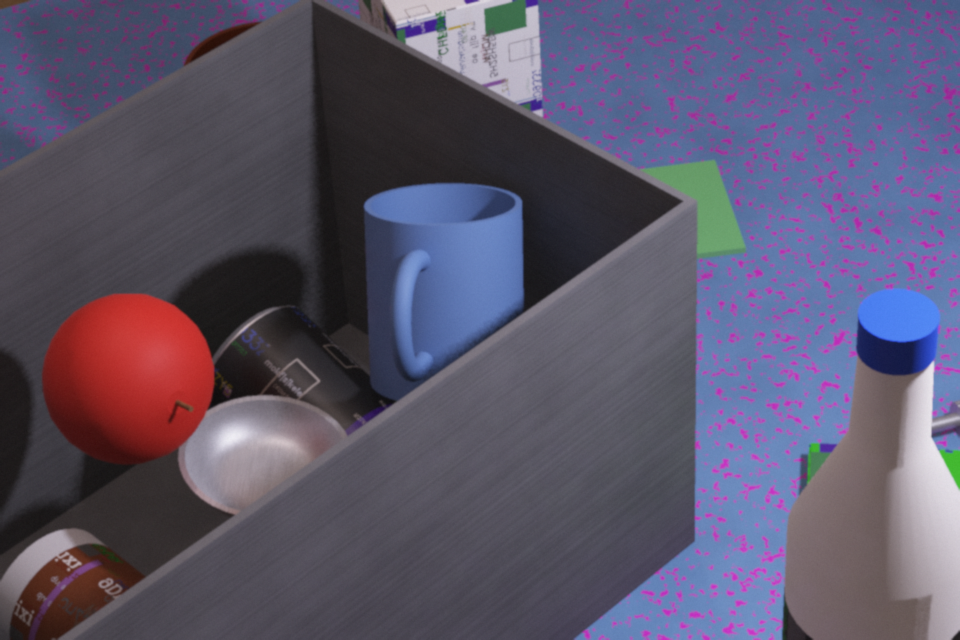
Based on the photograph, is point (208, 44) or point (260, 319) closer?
point (260, 319)

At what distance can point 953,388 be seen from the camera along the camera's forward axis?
132.0cm

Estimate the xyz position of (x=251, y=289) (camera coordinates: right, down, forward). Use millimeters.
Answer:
(-122, -16, 1307)

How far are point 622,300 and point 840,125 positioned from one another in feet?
1.497

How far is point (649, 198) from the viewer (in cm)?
111.8

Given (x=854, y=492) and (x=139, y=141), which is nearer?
(x=854, y=492)

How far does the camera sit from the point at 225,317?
1302 millimetres

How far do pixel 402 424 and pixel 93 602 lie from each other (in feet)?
0.700

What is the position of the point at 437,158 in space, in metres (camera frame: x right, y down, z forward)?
(-0.021, -0.081, 1.230)

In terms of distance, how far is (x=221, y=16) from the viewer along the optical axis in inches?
64.27

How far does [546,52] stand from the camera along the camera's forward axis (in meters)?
1.581

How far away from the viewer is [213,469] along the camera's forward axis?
3.769ft

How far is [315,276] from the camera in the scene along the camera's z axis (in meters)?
1.342

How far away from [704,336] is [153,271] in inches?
12.45

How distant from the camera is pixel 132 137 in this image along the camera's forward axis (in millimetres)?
1191

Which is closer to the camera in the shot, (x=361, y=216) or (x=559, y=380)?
(x=559, y=380)

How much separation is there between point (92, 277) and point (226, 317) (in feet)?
0.351
